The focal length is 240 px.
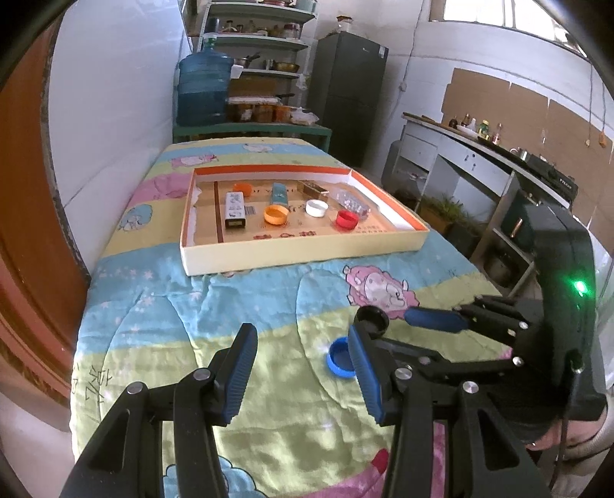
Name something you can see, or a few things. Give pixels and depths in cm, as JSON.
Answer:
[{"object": "tray", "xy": [299, 257], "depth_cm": 23.3}, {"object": "black cap", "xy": [371, 316], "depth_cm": 19.2}, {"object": "blue cap", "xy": [340, 354], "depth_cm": 16.3}]

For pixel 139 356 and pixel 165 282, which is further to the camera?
pixel 165 282

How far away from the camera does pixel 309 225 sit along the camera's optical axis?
0.298 metres

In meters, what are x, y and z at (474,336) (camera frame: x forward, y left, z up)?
(0.196, -0.181, -0.074)

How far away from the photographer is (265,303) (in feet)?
0.639

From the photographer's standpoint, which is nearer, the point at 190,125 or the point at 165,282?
the point at 165,282

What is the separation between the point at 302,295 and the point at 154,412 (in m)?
0.161

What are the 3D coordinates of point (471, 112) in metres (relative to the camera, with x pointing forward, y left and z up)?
(1.138, -1.254, 1.165)

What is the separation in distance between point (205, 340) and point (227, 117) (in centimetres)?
116.0

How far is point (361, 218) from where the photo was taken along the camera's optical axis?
337 mm

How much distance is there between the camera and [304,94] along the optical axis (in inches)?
69.97

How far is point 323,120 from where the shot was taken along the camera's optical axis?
185.3 centimetres

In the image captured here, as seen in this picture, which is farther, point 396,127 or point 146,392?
point 396,127

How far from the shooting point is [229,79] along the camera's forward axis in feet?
2.689

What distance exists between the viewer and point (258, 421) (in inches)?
4.76

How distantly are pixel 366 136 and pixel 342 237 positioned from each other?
2385 millimetres

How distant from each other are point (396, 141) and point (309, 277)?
6.125 feet

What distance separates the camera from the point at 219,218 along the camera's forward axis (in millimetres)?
279
